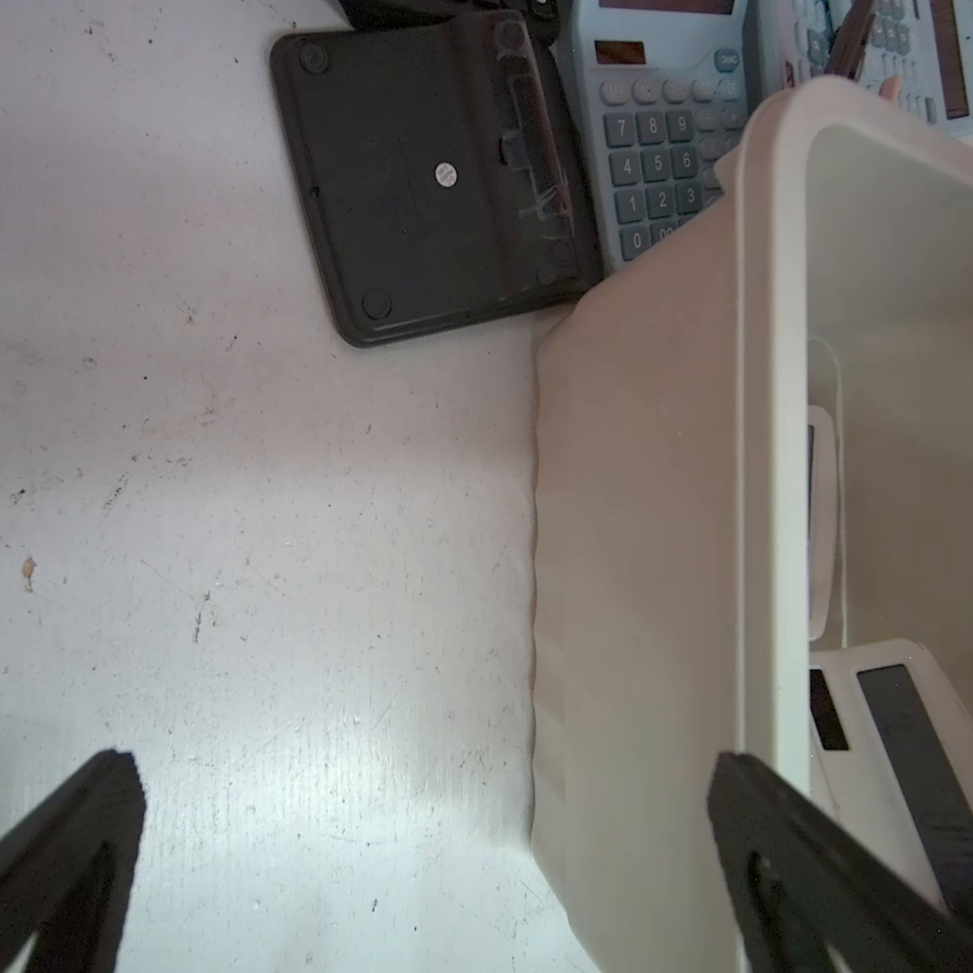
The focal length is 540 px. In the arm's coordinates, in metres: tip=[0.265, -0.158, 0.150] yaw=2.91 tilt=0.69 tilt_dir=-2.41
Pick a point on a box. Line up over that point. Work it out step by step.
Box: at (769, 421)
Spot straight below the gripper: (308, 638)
Gap right in the picture ≈ 0.085 m
Gap up in the picture ≈ 0.066 m
Picture right, in the arm's axes = (cos(yaw), sin(yaw)) = (cos(2.91), sin(2.91)) = (-0.973, 0.230)
Picture up, in the arm's axes = (-sin(yaw), cos(yaw)) = (-0.230, -0.973)
Move = gap right × picture right + gap up × picture up = 0.085 × (-0.973, 0.230) + 0.066 × (-0.230, -0.973) = (-0.098, -0.045) m
Target = tip + move = (0.265, -0.158) + (-0.098, -0.045) = (0.167, -0.203) m
Length of the move = √((-0.098)² + (-0.045)²) = 0.108 m
Lined up before moving (within 0.02 m)? 0.108 ≥ 0.02, so no
